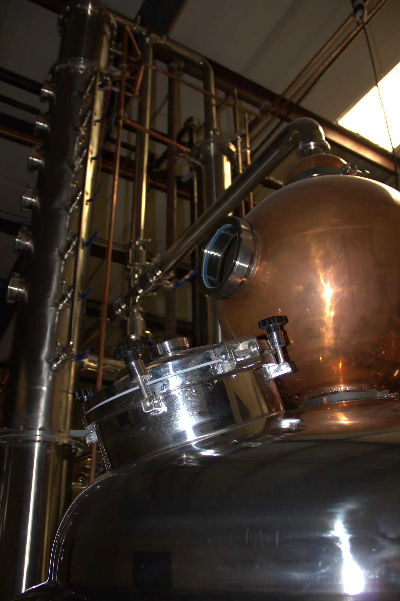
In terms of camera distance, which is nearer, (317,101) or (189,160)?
(189,160)

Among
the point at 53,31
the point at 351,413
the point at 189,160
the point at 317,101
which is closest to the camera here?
the point at 351,413

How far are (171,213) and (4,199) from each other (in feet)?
5.53

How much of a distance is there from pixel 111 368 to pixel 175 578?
1062 mm

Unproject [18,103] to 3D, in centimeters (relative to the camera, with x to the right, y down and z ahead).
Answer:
(-86, -93, 227)

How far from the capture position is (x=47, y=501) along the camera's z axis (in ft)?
3.36

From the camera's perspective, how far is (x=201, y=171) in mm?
1726

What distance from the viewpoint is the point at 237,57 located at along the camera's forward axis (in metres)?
2.36

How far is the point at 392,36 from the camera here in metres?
2.40

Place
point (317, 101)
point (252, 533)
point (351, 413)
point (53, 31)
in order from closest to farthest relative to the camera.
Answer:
1. point (252, 533)
2. point (351, 413)
3. point (53, 31)
4. point (317, 101)

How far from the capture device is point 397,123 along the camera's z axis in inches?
116

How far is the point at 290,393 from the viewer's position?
2.24ft

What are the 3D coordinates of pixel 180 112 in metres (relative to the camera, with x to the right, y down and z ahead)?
(-0.10, -0.99, 2.53)

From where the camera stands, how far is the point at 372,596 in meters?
0.31

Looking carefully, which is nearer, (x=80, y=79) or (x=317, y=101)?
(x=80, y=79)

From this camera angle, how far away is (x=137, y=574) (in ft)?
1.30

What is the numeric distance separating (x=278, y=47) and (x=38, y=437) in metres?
2.14

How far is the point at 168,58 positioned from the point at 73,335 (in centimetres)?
156

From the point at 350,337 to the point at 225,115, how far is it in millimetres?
2428

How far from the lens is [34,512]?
1.00m

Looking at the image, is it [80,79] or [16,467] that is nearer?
[16,467]

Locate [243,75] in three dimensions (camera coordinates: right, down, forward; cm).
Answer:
(22, -115, 246)

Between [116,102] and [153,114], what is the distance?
2.08 ft
